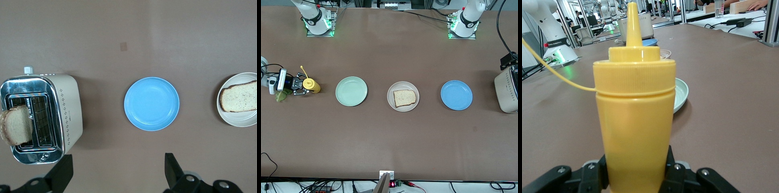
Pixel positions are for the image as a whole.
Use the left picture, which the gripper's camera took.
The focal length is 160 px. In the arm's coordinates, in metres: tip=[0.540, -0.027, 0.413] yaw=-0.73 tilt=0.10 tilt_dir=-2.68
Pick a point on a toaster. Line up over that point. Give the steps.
Toaster: at (60, 116)
Where the gripper would land: (131, 95)
Offset right in the picture ~ -0.184 m
Offset up in the picture ~ -0.029 m
Picture right, in the arm's axes = (cos(yaw), sin(yaw)) = (cos(-0.73), sin(-0.73)) = (0.745, -0.667)
Picture up, in the arm's axes = (-sin(yaw), cos(yaw)) = (0.667, 0.745)
Move = offset right * picture right + offset up * picture up = -0.184 * (0.745, -0.667) + (-0.029) * (0.667, 0.745) = (-0.156, 0.101) m
New position = tip + move = (0.540, -0.027) + (-0.156, 0.101) = (0.384, 0.074) m
Length of the move = sqrt((-0.156)**2 + 0.101**2) = 0.186 m
Lined up to begin with (within 0.02 m)? 0.186 >= 0.02, so no
